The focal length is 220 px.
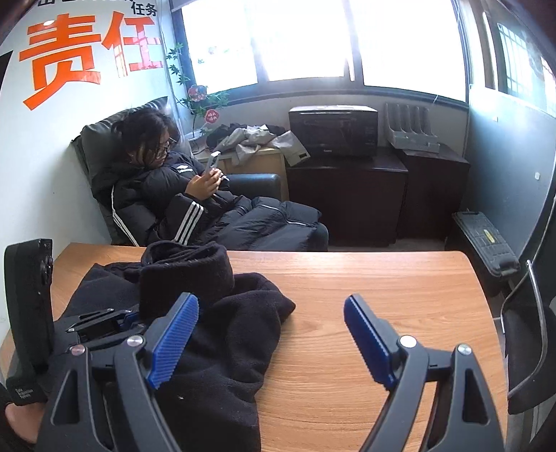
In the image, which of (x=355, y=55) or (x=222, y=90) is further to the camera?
(x=222, y=90)

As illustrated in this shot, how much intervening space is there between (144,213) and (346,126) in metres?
1.064

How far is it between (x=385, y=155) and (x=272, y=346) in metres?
1.322

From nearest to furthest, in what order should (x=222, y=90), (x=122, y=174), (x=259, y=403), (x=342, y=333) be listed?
(x=259, y=403)
(x=342, y=333)
(x=122, y=174)
(x=222, y=90)

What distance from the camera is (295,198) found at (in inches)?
50.36

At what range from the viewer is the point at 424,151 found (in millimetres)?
1089

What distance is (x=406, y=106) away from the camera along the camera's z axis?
1150mm

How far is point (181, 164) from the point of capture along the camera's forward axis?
32.58 inches

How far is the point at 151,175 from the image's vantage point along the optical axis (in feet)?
2.223

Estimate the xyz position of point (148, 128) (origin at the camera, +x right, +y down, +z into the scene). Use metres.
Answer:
(-0.451, -0.351, 0.627)

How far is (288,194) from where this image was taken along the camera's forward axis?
1.271 metres

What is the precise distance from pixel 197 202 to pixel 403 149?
1184 mm

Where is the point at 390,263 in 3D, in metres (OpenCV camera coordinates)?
(0.215, 0.069, 0.376)

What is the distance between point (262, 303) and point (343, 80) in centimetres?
154.7

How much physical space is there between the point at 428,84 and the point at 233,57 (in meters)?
1.446

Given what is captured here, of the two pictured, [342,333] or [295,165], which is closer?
[342,333]

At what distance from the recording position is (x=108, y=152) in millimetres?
651

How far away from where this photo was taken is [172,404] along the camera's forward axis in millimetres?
181

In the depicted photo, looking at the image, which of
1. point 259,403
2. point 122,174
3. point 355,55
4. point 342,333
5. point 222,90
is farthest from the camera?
point 222,90

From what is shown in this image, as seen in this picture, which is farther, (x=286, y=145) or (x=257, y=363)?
(x=286, y=145)

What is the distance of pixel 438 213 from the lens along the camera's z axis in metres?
1.204

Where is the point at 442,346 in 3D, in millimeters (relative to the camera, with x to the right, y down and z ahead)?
(246, 173, 220)

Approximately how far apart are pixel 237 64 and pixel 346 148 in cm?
101.1
